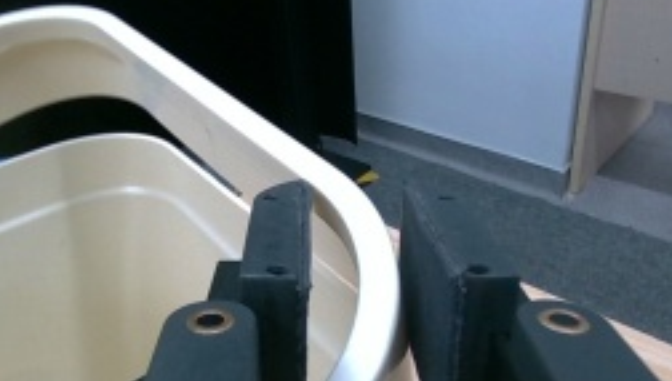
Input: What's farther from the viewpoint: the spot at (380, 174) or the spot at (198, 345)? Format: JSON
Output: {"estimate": "spot at (380, 174)"}
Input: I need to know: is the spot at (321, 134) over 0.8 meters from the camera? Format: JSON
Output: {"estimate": true}
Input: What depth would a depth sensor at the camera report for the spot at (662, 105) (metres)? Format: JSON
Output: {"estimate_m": 1.98}
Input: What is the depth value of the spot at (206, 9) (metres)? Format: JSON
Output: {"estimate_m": 1.55}
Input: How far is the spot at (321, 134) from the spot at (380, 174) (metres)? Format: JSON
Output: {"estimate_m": 0.23}
